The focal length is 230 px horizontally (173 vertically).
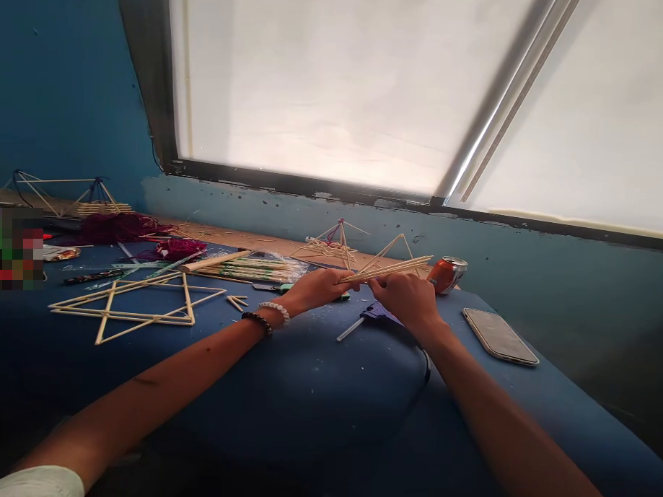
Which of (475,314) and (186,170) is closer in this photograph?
(475,314)

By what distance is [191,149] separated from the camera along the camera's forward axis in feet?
2.491

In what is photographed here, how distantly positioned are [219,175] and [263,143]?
8.55 inches

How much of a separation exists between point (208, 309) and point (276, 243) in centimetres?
43.8

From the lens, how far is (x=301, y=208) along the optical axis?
82.6cm

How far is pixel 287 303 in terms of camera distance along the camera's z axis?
1.056 ft

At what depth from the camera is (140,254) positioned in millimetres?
515

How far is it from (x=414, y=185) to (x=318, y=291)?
61.3 centimetres

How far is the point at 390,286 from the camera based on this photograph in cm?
35.3

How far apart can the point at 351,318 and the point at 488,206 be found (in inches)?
26.75

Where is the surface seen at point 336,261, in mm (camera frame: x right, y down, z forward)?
(13, 53, 689)

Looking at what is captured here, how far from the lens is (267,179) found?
30.77 inches

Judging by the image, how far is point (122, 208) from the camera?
0.700 metres

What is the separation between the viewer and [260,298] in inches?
16.77

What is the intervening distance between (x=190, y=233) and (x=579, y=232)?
125.4 centimetres

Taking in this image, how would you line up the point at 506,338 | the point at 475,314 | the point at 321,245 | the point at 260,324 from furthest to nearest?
1. the point at 321,245
2. the point at 475,314
3. the point at 506,338
4. the point at 260,324

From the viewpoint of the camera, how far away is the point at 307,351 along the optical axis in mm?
317

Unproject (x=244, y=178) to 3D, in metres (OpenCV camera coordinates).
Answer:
(-0.307, -0.328, 0.789)

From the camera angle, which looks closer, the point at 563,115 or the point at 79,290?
the point at 79,290

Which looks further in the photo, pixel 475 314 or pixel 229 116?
pixel 229 116

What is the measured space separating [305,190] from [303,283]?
0.554 meters

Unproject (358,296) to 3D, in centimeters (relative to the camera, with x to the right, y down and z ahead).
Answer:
(5.9, 14.0, 50.4)

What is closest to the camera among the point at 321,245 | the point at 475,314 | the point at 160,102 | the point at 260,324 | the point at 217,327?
the point at 260,324
